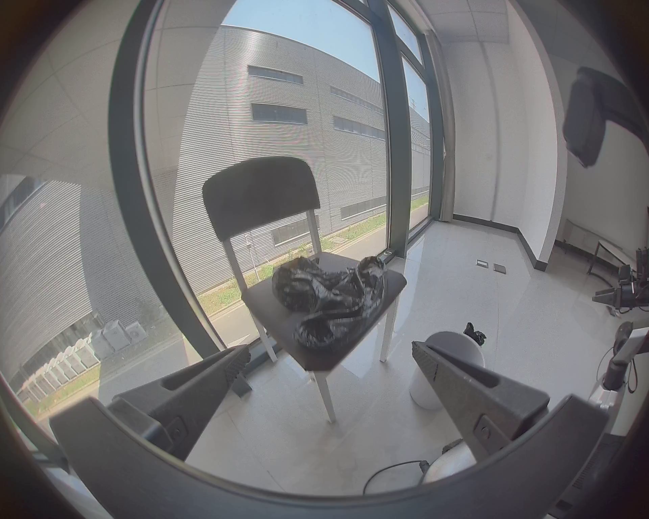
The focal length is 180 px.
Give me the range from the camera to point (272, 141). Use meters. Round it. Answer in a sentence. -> I'd estimate 0.6m.
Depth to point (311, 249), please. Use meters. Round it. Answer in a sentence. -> The depth is 0.7m.
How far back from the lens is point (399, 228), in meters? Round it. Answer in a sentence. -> That's 1.4m.
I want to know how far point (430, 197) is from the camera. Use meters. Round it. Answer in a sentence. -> I'd estimate 2.3m.
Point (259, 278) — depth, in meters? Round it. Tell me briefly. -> 0.6m from the camera.
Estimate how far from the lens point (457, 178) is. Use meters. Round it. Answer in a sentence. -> It's roughly 2.1m from the lens.
